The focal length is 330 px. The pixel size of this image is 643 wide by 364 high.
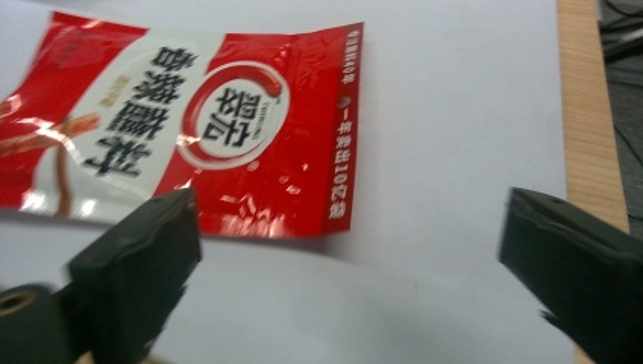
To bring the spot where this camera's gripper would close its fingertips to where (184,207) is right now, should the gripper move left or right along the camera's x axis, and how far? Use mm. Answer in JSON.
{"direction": "left", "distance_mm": 43}

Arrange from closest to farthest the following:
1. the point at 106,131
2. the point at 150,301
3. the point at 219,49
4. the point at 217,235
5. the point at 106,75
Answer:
the point at 150,301, the point at 217,235, the point at 106,131, the point at 106,75, the point at 219,49

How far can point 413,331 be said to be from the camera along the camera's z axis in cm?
13.8

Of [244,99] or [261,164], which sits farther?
[244,99]

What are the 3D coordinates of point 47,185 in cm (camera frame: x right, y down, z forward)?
(-13.9, 0.2, 16.6)

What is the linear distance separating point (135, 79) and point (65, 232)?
101 millimetres

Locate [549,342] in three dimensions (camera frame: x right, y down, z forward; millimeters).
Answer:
(94, 66, 134)

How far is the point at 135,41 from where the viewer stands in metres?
0.23

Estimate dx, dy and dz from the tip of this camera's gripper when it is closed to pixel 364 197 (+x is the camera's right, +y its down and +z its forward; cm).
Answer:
(1.4, 0.2, 5.8)

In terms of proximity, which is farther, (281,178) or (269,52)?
(269,52)

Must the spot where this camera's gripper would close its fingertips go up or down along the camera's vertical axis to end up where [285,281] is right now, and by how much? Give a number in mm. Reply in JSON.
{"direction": "down", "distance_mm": 39}

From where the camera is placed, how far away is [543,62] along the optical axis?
0.22 m

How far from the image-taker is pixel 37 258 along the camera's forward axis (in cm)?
16.0

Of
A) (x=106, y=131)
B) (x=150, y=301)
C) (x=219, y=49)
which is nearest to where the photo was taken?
(x=150, y=301)

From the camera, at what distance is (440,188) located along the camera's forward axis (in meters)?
0.17

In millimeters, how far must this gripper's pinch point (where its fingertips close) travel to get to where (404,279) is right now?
60

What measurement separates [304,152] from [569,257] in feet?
0.41

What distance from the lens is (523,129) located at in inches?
7.47

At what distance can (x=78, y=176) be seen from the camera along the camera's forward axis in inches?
6.62

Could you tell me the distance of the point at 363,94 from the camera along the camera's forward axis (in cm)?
20.9

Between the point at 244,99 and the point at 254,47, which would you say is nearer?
the point at 244,99

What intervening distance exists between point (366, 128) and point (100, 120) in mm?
153

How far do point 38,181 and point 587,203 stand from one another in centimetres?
28.3

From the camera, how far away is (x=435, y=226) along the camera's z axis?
6.34 inches

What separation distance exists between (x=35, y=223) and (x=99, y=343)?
0.16 metres

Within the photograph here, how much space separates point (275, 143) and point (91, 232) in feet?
0.34

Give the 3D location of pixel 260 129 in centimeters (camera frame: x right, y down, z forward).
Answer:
(-3.5, -3.0, 19.0)
